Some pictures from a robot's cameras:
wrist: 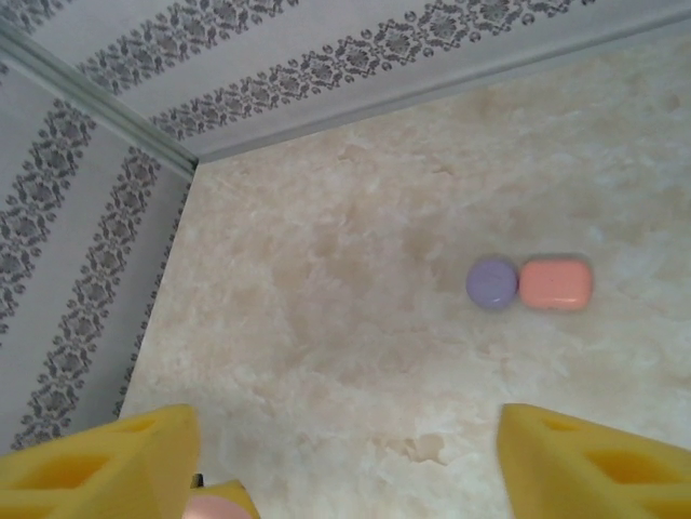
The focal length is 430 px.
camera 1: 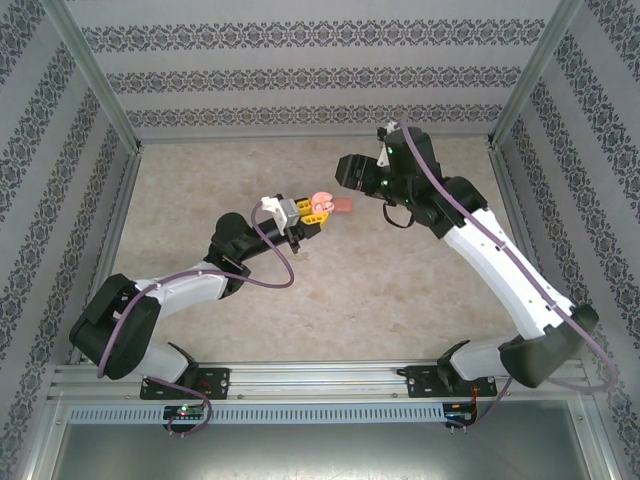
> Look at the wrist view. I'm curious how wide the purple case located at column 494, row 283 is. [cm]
4.7 cm
